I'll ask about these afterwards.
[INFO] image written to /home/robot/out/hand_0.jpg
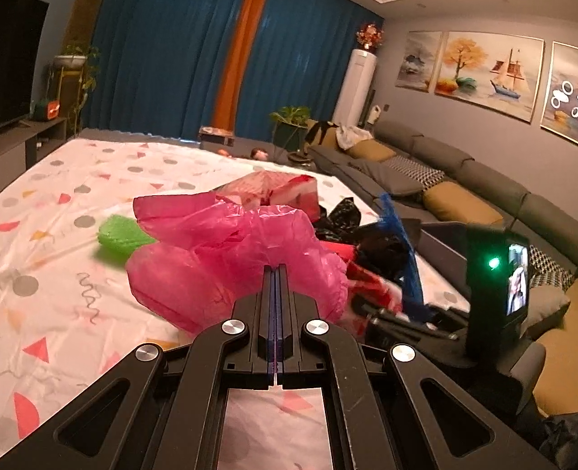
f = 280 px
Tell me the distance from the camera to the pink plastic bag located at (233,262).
0.13 m.

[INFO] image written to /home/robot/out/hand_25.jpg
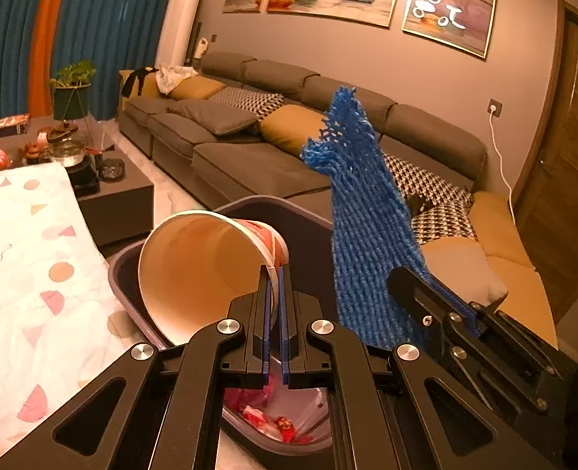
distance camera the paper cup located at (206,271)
Roughly 0.16 m.

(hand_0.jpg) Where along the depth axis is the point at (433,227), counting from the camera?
Around 0.57 m.

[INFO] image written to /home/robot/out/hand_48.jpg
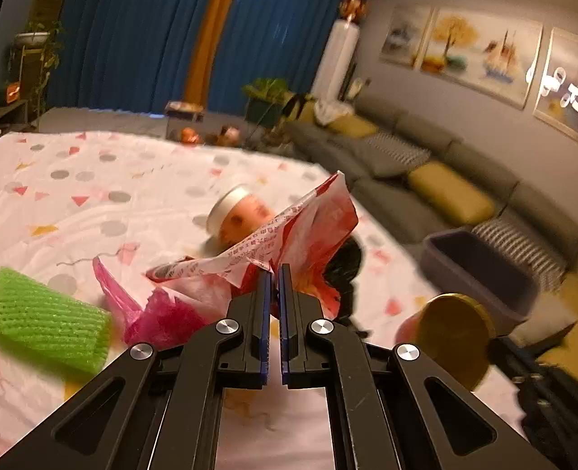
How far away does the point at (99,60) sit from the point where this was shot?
2.00 m from the camera.

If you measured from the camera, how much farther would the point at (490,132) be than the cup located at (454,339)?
It's 1.48 m deeper.

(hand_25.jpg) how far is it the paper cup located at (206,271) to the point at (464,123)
I get 1.79 m.

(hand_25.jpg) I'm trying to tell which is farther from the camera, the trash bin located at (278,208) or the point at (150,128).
That would be the point at (150,128).

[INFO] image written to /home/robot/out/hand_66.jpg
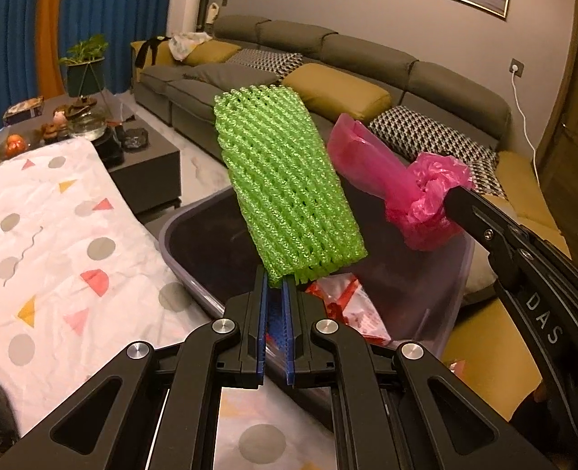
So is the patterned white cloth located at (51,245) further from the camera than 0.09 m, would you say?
yep

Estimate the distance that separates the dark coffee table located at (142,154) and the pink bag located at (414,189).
Somewhere around 0.91 m.

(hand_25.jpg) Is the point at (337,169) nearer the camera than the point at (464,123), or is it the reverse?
It looks like the point at (337,169) is nearer.

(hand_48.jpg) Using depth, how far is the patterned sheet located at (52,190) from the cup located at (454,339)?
It's about 0.48 m.

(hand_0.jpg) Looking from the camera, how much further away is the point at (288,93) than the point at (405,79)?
About 0.46 m further away.

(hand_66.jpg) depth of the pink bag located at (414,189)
The camera is 0.15 m from the pink bag located at (414,189).

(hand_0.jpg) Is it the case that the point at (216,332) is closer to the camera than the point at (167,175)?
yep

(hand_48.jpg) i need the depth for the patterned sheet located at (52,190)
It's roughly 0.27 m from the lens.

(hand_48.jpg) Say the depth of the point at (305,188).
I'd estimate 0.54 m.

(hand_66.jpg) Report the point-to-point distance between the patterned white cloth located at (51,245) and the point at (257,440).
Somewhere around 0.27 m.

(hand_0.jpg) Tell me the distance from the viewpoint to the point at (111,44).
The depth is 2.11 m.

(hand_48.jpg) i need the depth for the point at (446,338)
Approximately 0.17 m.

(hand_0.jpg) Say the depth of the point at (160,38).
I'd estimate 2.31 m.

